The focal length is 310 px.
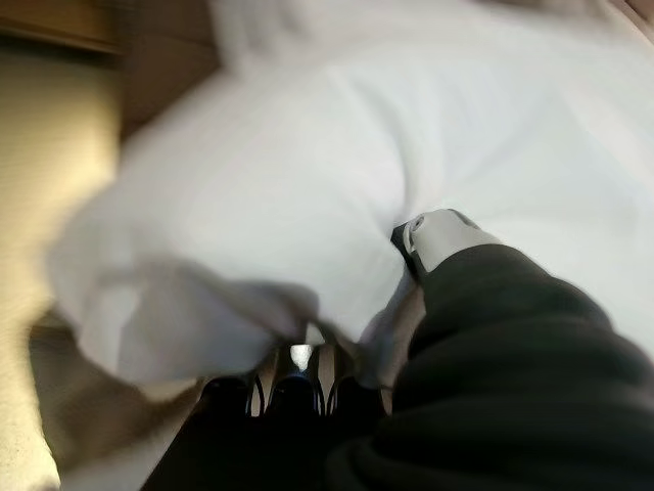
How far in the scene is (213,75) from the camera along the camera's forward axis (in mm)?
474

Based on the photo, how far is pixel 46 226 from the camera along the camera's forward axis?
0.45 meters

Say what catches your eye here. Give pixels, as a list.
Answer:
- white fabric (257, 214)
